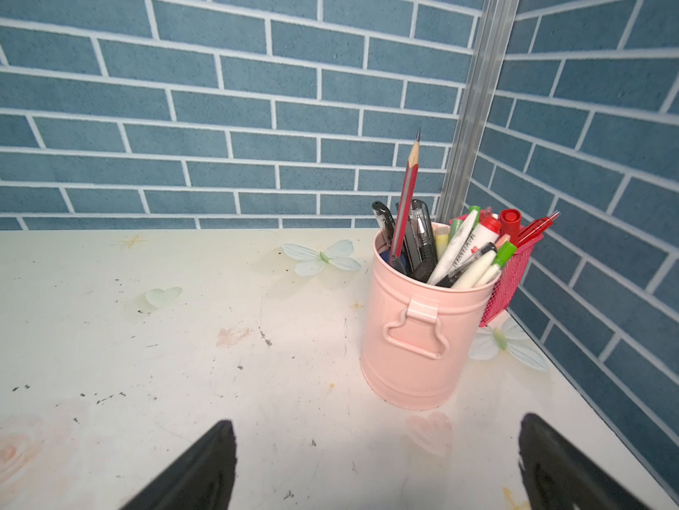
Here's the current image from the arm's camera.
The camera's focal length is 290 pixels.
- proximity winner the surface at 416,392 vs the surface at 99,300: surface at 416,392
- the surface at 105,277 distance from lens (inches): 14.1
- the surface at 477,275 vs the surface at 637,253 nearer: surface at 477,275
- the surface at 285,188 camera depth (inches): 18.9
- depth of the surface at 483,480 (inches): 7.4
